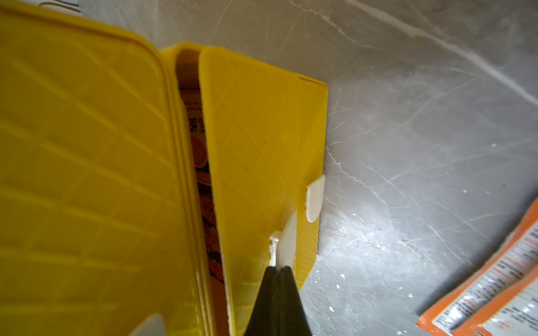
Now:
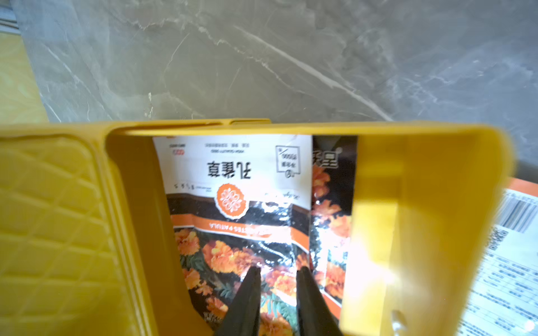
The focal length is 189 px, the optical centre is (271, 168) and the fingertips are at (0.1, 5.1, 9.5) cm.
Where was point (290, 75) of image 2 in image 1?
[358, 26]
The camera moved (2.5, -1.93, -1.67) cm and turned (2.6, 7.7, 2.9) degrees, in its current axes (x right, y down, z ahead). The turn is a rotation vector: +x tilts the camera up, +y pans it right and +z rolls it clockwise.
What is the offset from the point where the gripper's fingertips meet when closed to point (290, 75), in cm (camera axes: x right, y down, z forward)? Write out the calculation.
In image 1: (358, 26)
Lens distortion: small
Without the rotation = (358, 26) rotated by (-2.6, -7.7, -2.9) degrees = (320, 42)
Parallax in y = 42 - 75 = -33 px
Pixels from centre = 42 - 168 = -126 px
Depth = (focal length · move down - pixels from centre · move ahead) / parallax = (189 · (-1.93) - (-126) · (-1.67)) / (-33) = (-364.77 - 210.42) / (-33) = -575.19 / (-33) = 17.4 cm
Right of the camera ≈ 1.8 cm
Down from the camera ≈ -8.0 cm
From the fingertips = (right, down, depth) - fingertips = (1.8, -8.0, 17.4) - (0.1, 5.1, 9.5) = (1.7, -13.1, 7.9) cm
Is that point where the fingertips would close? no
